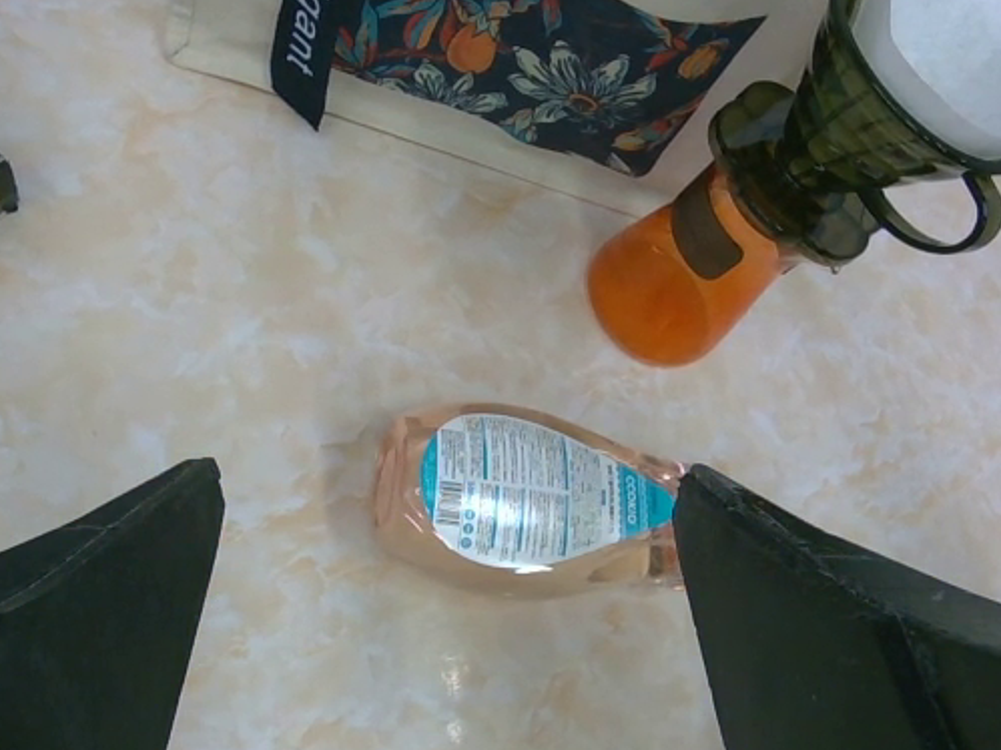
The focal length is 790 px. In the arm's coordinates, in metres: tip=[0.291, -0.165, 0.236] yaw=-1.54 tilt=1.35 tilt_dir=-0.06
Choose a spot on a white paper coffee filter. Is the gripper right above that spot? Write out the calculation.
White paper coffee filter: pixel (955, 33)
Going straight down, the gripper lands at: (269, 644)
Offset right in the image ~ 0.184 m
Offset up in the image ~ 0.181 m
Image right, in the arm's axes = (cos(yaw), sin(yaw)) = (cos(-1.54), sin(-1.54)) = (0.031, -1.000)
Image up, in the arm's axes = (-sin(yaw), cos(yaw)) = (1.000, 0.031)
Move = offset right * image right + offset up * image up = 0.184 * (0.031, -1.000) + 0.181 * (1.000, 0.031) = (0.187, -0.178) m
Target = tip + move = (0.291, -0.165) + (0.187, -0.178) = (0.478, -0.343) m
Length of the move = sqrt(0.187**2 + (-0.178)**2) = 0.258 m
Lined up (within 0.02 m)? 0.258 >= 0.02, so no
